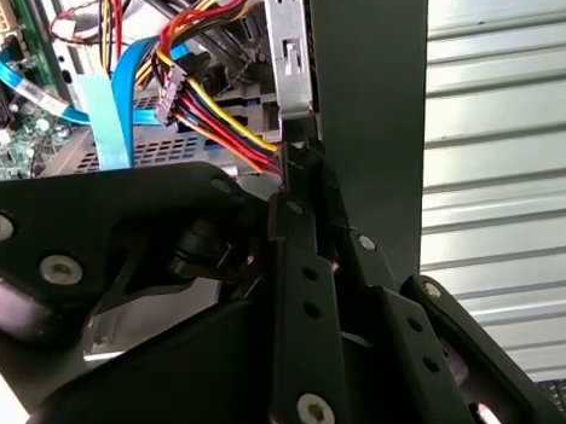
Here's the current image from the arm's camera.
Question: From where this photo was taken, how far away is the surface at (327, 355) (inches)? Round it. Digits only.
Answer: 3

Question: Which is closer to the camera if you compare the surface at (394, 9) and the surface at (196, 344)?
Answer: surface at (196, 344)

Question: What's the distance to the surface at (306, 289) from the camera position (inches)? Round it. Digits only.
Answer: 4

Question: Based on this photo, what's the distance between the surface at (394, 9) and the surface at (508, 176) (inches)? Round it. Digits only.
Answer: 11

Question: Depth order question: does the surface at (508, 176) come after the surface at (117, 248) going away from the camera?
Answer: yes

